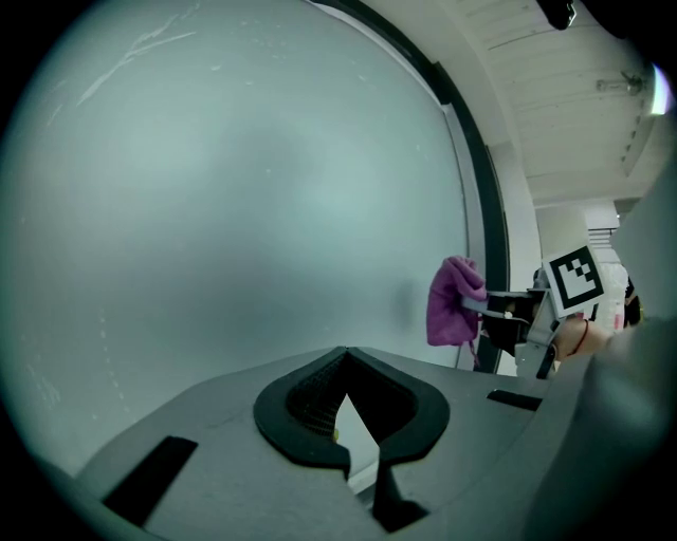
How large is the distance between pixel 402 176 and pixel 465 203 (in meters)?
0.380

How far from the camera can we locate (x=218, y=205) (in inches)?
3.79

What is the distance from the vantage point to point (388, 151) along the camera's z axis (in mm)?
205

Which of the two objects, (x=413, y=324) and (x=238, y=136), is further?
(x=413, y=324)

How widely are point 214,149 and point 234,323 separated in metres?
0.139

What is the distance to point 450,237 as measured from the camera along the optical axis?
1.077 ft

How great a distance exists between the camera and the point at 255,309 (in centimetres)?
11.3

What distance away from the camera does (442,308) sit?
201mm

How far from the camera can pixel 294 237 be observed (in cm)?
13.1

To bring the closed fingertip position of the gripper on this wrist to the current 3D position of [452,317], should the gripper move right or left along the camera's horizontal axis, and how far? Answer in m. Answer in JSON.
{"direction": "right", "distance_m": 0.152}

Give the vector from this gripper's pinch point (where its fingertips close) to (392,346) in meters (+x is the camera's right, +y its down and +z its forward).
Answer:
(0.065, 0.053, 0.096)

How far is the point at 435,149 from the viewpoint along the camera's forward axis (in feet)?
1.057

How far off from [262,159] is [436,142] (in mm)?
482

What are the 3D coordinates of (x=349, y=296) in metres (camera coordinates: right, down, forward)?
(0.009, 0.027, 0.163)

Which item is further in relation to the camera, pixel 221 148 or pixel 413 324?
pixel 413 324

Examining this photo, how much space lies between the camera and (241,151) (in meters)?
0.101

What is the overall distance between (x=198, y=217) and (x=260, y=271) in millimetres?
62

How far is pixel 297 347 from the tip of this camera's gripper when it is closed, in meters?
0.053

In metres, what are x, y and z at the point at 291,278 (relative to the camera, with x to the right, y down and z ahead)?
(-0.041, 0.007, 0.129)

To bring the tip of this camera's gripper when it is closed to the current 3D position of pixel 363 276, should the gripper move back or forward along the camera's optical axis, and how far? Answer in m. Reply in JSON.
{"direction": "forward", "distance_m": 0.064}

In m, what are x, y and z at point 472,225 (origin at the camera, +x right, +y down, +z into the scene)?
(0.411, -0.140, 0.408)

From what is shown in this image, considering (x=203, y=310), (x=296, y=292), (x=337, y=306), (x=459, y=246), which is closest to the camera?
(x=203, y=310)

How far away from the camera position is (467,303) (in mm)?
189

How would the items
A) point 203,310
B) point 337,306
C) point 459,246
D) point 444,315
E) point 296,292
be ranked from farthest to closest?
point 459,246 > point 444,315 > point 337,306 > point 296,292 > point 203,310

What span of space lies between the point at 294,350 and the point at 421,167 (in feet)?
1.193

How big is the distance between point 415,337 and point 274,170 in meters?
0.294

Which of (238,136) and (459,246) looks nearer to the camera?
(238,136)
